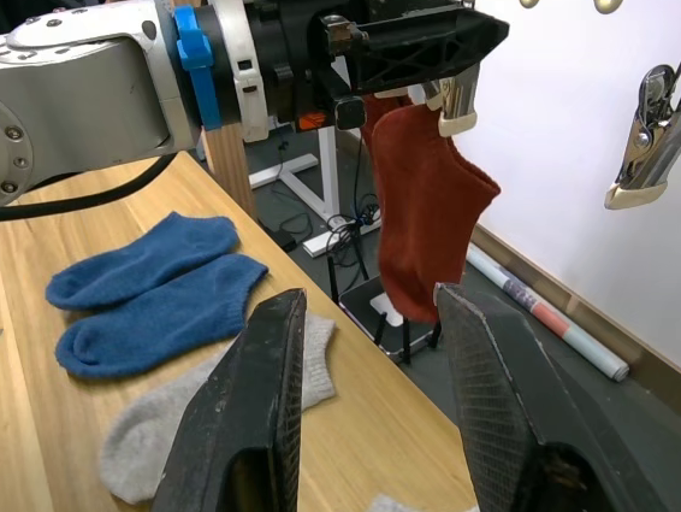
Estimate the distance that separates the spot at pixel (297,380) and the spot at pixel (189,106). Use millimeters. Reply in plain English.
The distance separating the spot at pixel (297,380) and the spot at pixel (189,106) is roughly 154 mm.
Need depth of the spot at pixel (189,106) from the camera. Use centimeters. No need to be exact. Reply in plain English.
The z-distance from the camera to the spot at pixel (189,106) is 20 cm.
